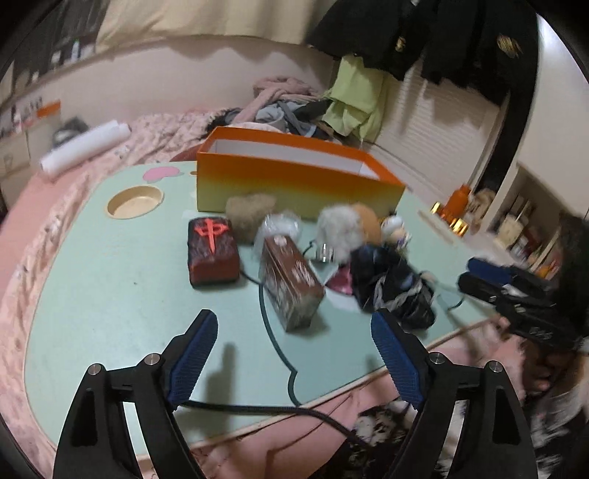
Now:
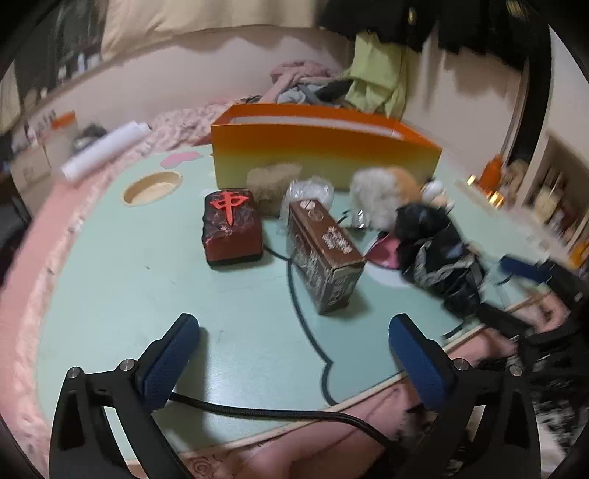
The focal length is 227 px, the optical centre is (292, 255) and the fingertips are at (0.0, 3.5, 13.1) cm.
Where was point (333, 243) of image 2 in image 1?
[300, 276]
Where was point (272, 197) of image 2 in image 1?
[248, 227]
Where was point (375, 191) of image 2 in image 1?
[339, 227]
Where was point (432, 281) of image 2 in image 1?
[390, 309]
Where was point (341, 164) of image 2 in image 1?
[312, 196]
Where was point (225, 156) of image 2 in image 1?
[207, 182]
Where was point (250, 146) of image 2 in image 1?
[230, 175]
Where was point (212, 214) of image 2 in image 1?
[196, 241]
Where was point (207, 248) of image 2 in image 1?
[192, 271]
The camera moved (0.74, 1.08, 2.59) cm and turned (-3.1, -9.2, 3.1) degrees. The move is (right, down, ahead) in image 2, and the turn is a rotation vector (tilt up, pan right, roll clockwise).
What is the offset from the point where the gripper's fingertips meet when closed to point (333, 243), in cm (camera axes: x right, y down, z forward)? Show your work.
Same point in image 1: (300, 276)
Lens distortion: small
Without the rotation = (300, 276) rotated by (3.1, 9.2, -3.1) degrees = (338, 262)
Parallax in y = 262 - 243 = 19 px
Pixels from centre = 262 - 255 = 7 px
Depth = (focal length * move down - pixels from centre * move ahead) / parallax = (227 * 1.08 - 7 * 2.59) / 19 = (245.16 - 18.13) / 19 = 227.03 / 19 = 11.9 cm
Right of the camera = (x - centre x) * depth / focal length = (333 - 292) * 11.9 / 227 = 2.1 cm
Down from the camera = (y - centre y) * depth / focal length = (243 - 255) * 11.9 / 227 = -0.6 cm
From the fingertips = (right, down, depth) - fingertips = (2.1, -0.6, 11.9) - (0.0, 3.5, 13.1) = (2.1, -4.1, -1.2) cm
Between the fingers? no
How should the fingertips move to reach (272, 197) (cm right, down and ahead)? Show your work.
Same point in image 1: (248, 227)
Lens distortion: too large to triangulate
Depth by eye ~ 17.9 cm
Right of the camera = (x - centre x) * depth / focal length = (272 - 292) * 17.9 / 227 = -1.6 cm
Down from the camera = (y - centre y) * depth / focal length = (197 - 255) * 17.9 / 227 = -4.6 cm
From the fingertips = (right, down, depth) - fingertips = (-1.6, -4.6, 17.9) - (0.0, 3.5, 13.1) = (-1.6, -8.1, 4.8) cm
Between the fingers? no
